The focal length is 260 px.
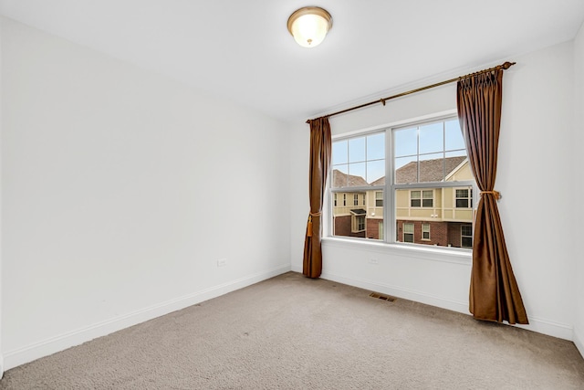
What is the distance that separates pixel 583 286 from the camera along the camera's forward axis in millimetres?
2023

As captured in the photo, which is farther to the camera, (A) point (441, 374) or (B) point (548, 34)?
(B) point (548, 34)

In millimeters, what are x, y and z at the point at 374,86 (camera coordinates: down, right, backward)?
(-1295, 985, -3104)

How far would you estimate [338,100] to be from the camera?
3.53 m

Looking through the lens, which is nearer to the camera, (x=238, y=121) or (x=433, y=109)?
(x=433, y=109)

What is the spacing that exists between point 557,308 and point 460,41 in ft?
8.10

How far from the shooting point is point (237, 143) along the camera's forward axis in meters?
3.59

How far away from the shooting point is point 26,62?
2006mm

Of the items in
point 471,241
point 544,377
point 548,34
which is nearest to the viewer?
point 544,377

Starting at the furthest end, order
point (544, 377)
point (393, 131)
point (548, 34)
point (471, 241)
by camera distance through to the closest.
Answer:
point (393, 131), point (471, 241), point (548, 34), point (544, 377)

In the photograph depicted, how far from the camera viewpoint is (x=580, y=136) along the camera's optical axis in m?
2.08

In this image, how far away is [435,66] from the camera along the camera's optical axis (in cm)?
265

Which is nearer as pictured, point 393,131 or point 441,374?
point 441,374

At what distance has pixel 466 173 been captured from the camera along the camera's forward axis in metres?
2.92

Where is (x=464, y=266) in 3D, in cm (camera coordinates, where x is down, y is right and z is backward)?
(75, 182, -274)

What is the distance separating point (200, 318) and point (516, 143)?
11.6ft

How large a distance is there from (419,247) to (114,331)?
3333 mm

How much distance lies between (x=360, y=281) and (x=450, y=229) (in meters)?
1.29

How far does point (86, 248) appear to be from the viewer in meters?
2.26

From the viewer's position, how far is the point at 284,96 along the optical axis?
3391mm

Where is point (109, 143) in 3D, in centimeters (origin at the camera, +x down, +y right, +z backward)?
(-47, -169, -240)

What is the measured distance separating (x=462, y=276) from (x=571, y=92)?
6.24 ft

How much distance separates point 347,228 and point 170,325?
8.47 ft
